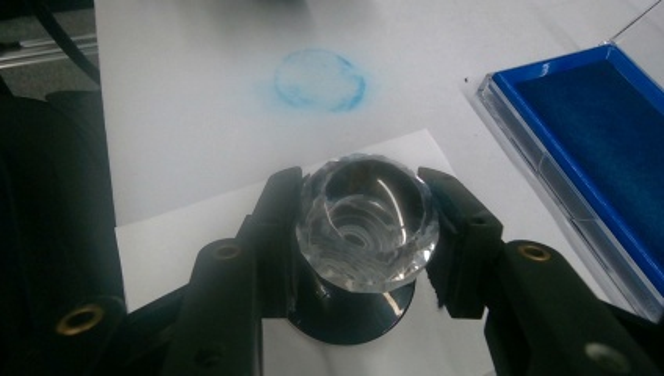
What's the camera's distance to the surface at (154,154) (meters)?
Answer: Estimated at 0.153 m.
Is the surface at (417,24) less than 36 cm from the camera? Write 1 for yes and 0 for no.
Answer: 1
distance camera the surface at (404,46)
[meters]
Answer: Depth: 0.201 m.
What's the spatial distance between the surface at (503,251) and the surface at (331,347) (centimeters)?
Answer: 7.7 cm or so.
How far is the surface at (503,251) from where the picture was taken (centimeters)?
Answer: Depth: 7.2 cm.
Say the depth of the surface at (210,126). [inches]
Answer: About 6.4 in from the camera.
